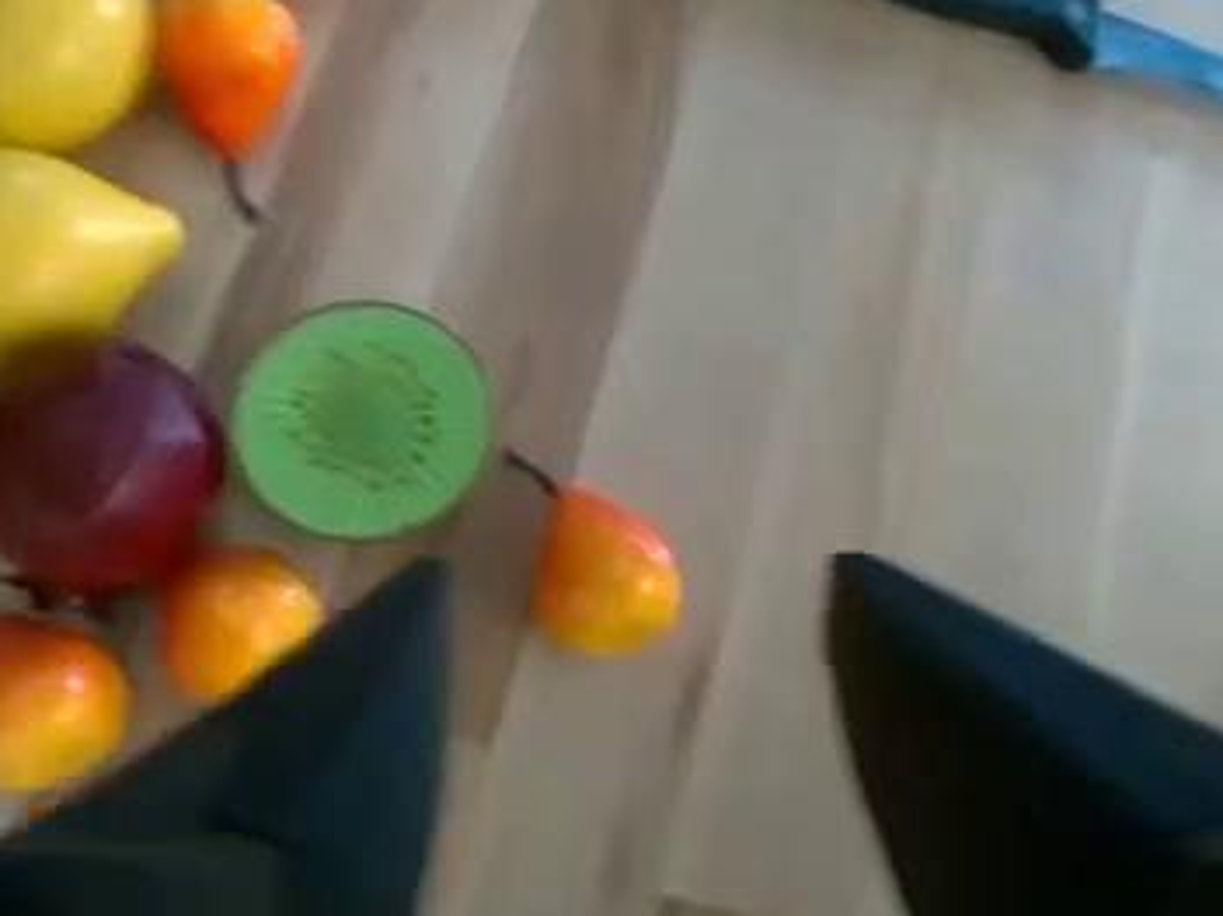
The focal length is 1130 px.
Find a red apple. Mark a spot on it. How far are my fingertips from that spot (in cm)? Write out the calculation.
Where the fingertips would meet: pixel (662, 594), depth ≈ 10.9 cm
Red apple: pixel (92, 464), depth ≈ 19.9 cm
Ahead = object depth - fingertip depth = 19.9 - 10.9 = 9.0 cm
Right of the fingertips ≈ -9.2 cm
Down from the fingertips ≈ -0.7 cm
Distance = √(ahead² + right² + down²) = √(9.0² + (-9.2)² + (-0.7)²) = 12.9 cm
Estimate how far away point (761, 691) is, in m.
0.26
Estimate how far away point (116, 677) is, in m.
0.21
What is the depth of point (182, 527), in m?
0.21
